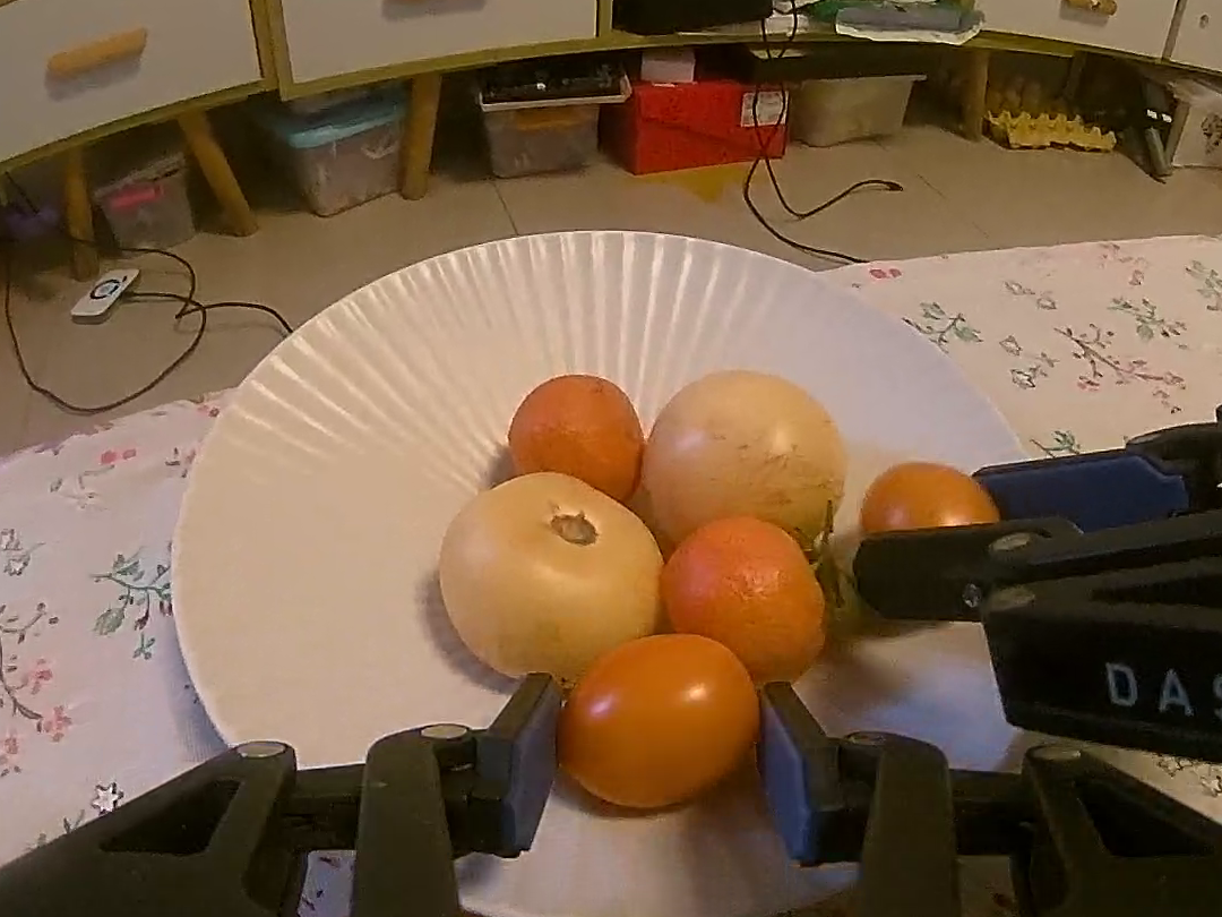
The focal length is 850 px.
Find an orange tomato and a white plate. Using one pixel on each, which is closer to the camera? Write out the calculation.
Orange tomato: at (660, 718), depth ≈ 14.0 cm
White plate: at (327, 488), depth ≈ 20.4 cm
Depths: 14.0 < 20.4
Answer: orange tomato
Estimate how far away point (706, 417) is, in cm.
20.1
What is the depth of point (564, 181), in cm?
102.9
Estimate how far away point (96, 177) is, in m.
0.80
